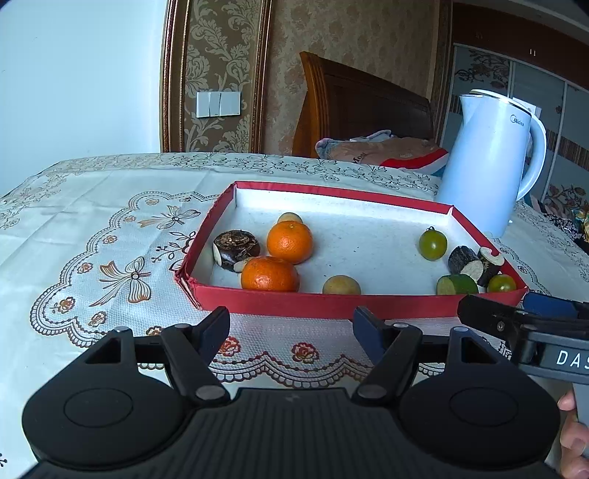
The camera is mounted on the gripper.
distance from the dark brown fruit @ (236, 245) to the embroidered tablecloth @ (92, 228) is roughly twenty centimetres
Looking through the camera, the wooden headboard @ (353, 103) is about one hundred twenty-seven centimetres away.
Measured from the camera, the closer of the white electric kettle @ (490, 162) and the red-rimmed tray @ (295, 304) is the red-rimmed tray.
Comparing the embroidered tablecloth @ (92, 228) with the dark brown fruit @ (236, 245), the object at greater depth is the embroidered tablecloth.
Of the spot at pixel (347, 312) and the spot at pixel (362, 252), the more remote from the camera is the spot at pixel (362, 252).
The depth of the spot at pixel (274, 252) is twenty-five centimetres.
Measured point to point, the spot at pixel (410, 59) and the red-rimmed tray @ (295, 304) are two hundred thirty-eight centimetres apart.
